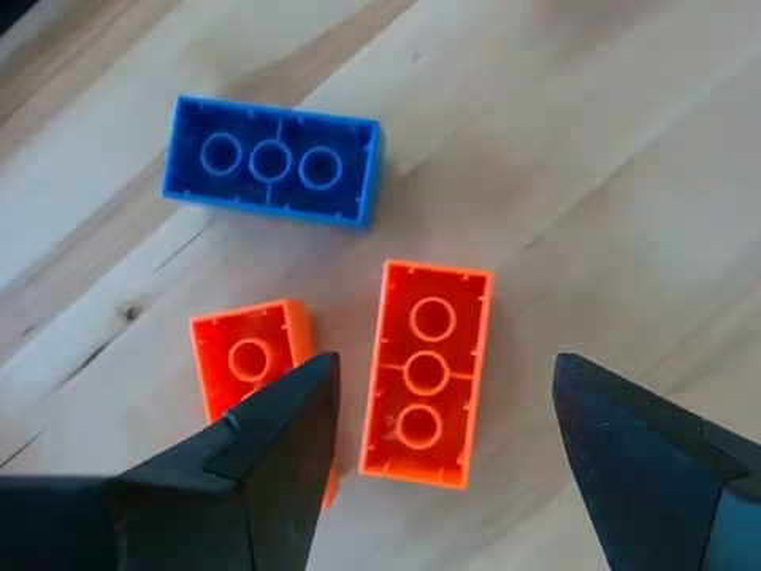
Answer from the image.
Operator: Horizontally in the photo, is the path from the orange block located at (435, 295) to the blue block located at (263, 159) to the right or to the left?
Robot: left
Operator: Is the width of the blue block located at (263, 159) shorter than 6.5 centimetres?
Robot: yes
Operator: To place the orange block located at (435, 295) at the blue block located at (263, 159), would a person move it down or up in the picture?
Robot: up
